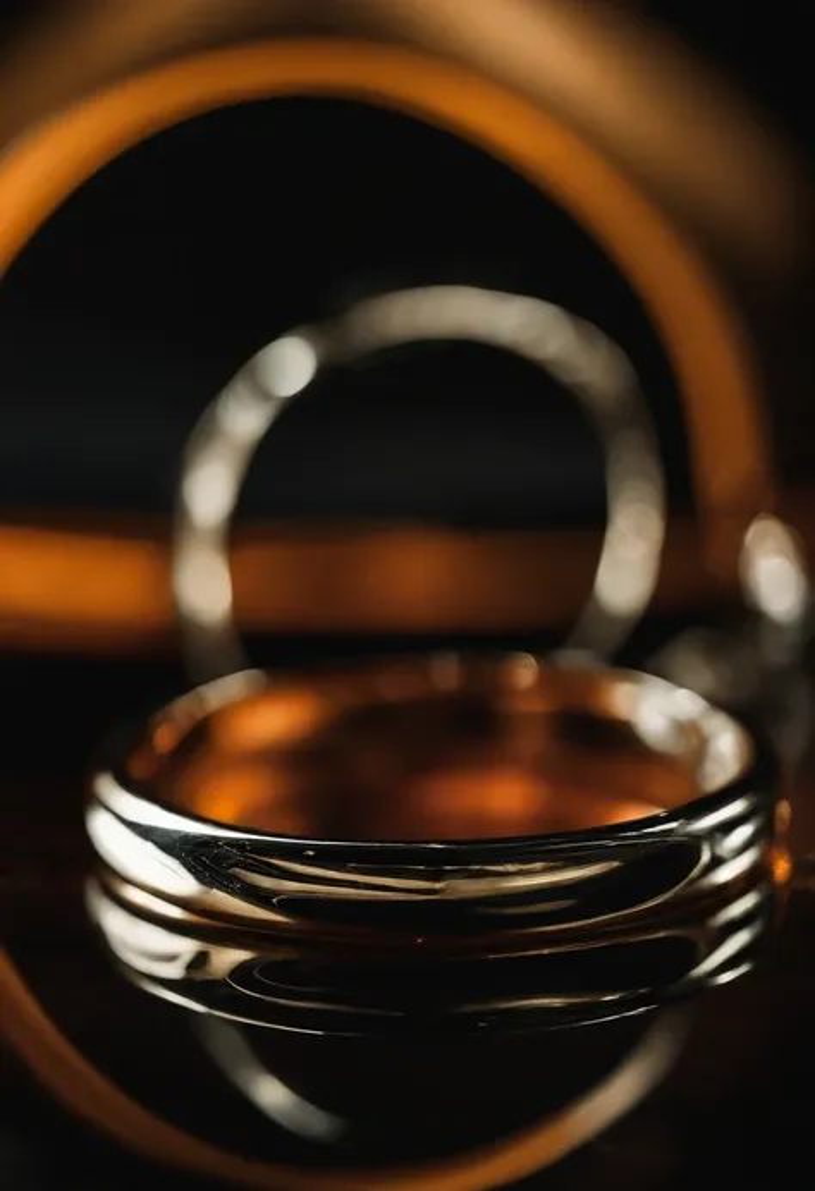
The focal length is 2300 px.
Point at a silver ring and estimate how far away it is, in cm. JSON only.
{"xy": [437, 867], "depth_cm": 6.7}
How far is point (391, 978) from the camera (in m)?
0.068
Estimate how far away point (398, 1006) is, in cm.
6.7
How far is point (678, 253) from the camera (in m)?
0.100
